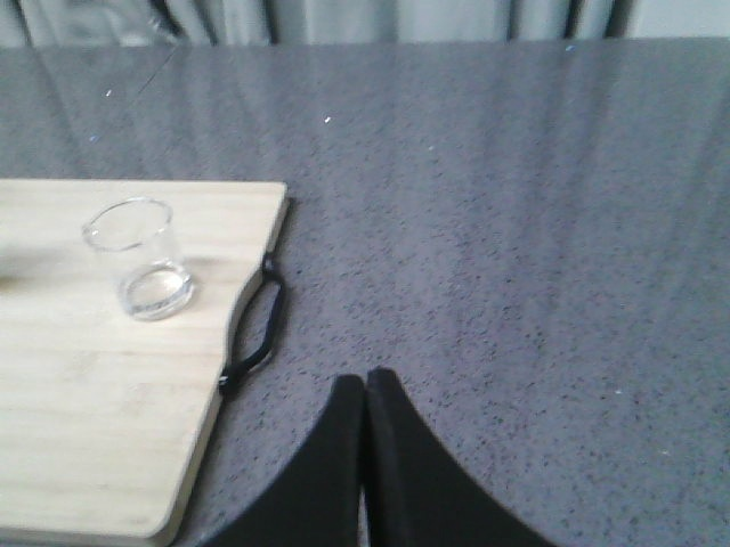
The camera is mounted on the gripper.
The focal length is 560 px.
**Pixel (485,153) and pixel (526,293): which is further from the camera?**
pixel (485,153)

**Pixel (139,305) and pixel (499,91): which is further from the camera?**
pixel (499,91)

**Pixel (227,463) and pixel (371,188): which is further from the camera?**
pixel (371,188)

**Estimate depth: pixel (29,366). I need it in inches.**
12.9

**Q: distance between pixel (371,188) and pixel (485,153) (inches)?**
4.5

